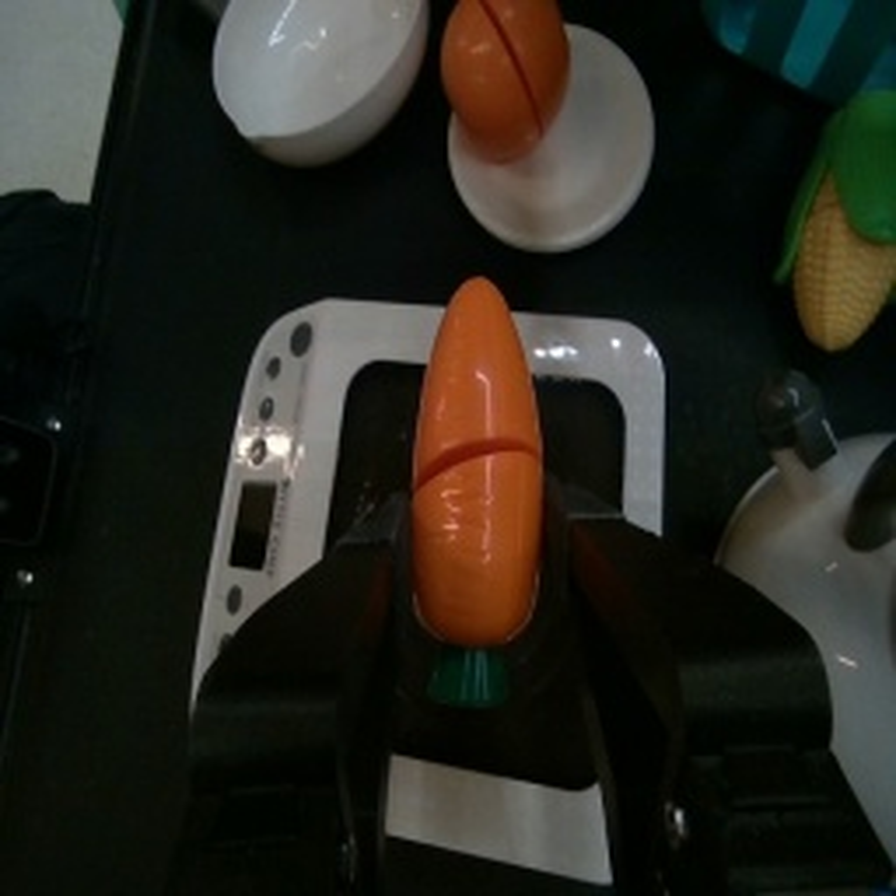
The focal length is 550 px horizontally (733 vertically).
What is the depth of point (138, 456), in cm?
27.7
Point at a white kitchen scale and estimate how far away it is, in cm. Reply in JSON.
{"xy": [285, 456], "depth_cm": 24.1}
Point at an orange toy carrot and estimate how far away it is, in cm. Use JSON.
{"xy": [477, 453], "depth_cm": 13.5}
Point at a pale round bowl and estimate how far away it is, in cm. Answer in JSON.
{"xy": [306, 82], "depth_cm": 31.4}
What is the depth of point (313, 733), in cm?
7.0
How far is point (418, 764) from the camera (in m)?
0.20
